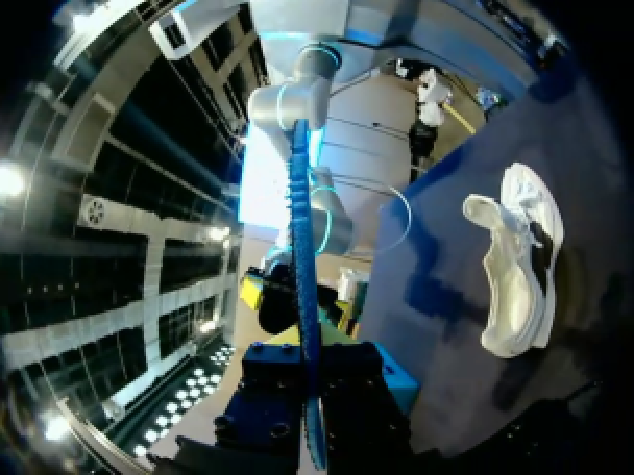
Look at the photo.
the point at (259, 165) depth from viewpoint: 1.7 metres
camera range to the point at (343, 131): 2.2 metres
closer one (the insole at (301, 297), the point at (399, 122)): the insole at (301, 297)
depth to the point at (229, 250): 6.1 metres
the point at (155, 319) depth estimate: 3.5 metres
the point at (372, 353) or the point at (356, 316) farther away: the point at (356, 316)
